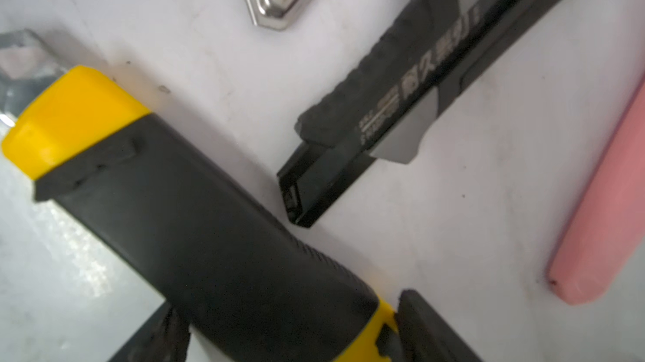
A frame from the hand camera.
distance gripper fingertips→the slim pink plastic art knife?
About 14.1 centimetres from the slim pink plastic art knife.
